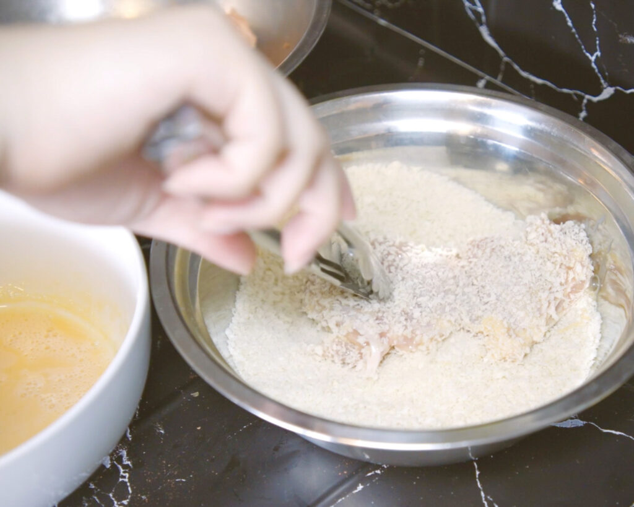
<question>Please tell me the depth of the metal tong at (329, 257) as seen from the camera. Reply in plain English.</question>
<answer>Maybe 54.7 cm.</answer>
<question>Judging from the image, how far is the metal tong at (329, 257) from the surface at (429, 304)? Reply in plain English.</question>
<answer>About 7.1 cm, straight-line.</answer>
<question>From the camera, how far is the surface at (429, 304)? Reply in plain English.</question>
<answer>About 58.2 cm.</answer>
